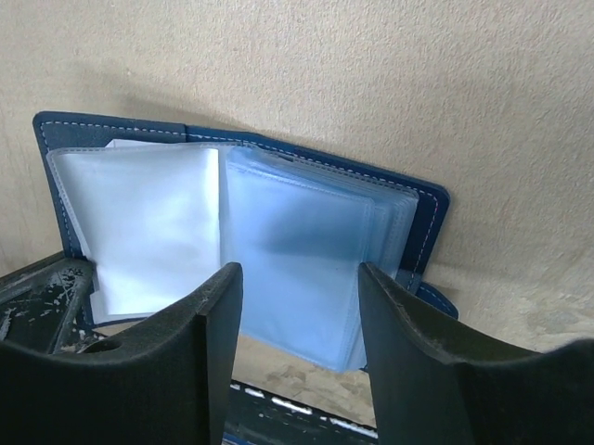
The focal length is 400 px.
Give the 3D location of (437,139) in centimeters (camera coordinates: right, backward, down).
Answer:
(4.5, -12.8, -2.7)

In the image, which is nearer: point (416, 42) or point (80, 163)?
point (416, 42)

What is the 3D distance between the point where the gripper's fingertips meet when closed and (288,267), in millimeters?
12

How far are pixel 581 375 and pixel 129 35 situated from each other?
0.172 metres

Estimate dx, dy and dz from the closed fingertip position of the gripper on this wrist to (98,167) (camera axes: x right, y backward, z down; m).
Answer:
(-0.075, -0.001, -0.038)

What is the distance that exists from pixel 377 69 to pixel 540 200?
0.066m

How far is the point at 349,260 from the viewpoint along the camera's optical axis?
14.7cm

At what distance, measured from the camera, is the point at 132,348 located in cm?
7.2

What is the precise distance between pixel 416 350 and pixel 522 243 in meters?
0.085

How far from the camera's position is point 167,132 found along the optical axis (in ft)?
0.494

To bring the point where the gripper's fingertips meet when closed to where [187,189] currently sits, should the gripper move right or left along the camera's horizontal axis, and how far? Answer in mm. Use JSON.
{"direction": "left", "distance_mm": 44}

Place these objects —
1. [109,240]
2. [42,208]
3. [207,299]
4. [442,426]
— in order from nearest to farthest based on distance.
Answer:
[442,426], [207,299], [109,240], [42,208]

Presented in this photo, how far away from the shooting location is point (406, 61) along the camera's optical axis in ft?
0.396

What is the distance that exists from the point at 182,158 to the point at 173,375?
99mm

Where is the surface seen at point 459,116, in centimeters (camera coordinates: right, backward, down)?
(5.0, -12.2, -3.2)

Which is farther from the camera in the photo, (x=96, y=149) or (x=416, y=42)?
(x=96, y=149)

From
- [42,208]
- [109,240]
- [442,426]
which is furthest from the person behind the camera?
[42,208]

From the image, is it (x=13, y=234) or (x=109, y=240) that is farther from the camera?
(x=13, y=234)

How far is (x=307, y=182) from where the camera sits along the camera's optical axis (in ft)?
0.451

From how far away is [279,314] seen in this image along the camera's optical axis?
17.4cm

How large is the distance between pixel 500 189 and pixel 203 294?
98mm

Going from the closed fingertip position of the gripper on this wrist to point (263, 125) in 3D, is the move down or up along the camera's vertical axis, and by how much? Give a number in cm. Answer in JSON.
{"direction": "up", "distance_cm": 5.4}

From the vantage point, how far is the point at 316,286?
160mm

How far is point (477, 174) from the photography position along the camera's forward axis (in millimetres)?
129

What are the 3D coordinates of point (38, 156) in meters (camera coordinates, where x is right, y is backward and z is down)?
(-0.137, -0.215, -0.035)

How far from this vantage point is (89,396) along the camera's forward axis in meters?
0.049

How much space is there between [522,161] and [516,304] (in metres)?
0.056
